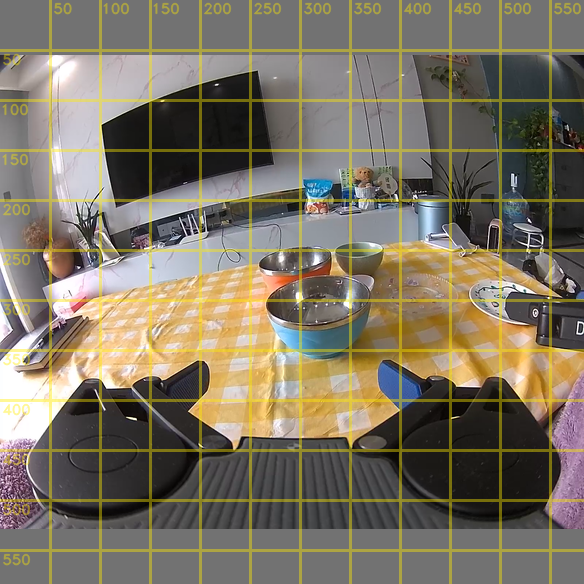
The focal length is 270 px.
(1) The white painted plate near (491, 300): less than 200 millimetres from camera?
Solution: No
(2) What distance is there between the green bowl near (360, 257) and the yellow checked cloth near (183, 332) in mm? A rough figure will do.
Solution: My estimate is 339 millimetres.
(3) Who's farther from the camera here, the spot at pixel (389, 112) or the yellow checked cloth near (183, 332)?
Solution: The spot at pixel (389, 112) sits farther back.
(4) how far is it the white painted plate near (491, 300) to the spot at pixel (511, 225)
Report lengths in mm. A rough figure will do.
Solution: Approximately 2001 millimetres.
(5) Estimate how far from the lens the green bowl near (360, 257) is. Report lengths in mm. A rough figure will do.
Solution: 479 millimetres, roughly.
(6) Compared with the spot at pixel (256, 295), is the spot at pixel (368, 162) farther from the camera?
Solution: Yes
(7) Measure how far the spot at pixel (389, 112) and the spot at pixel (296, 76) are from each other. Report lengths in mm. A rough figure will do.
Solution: ~701 millimetres
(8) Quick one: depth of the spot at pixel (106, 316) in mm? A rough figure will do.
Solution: I'd say 563 millimetres.
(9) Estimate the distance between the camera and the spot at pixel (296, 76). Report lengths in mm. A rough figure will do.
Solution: I'd say 1399 millimetres.
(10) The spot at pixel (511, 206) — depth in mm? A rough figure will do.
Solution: I'd say 1626 millimetres.
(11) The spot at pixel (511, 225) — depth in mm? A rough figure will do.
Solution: Close to 1617 millimetres.
